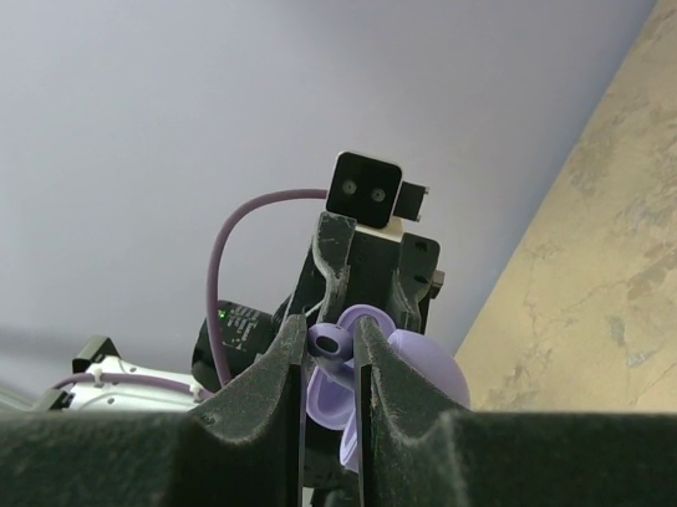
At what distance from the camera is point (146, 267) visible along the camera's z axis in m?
0.737

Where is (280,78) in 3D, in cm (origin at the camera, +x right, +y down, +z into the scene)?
(-8.0, -24.1, 68.5)

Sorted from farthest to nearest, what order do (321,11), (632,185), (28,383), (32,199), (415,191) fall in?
(28,383) > (32,199) > (321,11) > (632,185) > (415,191)

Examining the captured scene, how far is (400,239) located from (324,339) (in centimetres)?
18.5

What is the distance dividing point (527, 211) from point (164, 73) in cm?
54.6

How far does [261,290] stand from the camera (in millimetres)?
727

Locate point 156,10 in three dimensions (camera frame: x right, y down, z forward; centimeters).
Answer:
(-24.7, -32.8, 66.8)

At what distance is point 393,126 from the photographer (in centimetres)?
69.3

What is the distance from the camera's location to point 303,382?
93 mm

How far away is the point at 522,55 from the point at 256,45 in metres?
0.361

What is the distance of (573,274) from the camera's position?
19.96 inches

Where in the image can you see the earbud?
[331,380]

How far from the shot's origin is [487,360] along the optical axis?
0.603 m

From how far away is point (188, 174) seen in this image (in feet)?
2.325

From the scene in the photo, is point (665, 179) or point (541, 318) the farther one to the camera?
point (541, 318)

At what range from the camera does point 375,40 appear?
67.4 cm

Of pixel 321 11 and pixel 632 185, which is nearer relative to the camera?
pixel 632 185

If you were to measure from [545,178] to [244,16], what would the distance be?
0.472 metres
